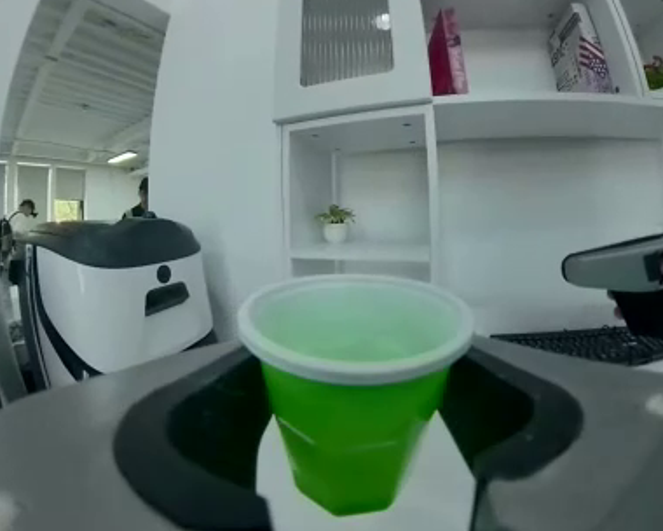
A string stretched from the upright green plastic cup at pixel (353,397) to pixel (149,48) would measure 94.8 inches.
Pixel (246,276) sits 37.6 inches from the camera.
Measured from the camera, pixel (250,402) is 4.0 inches away.
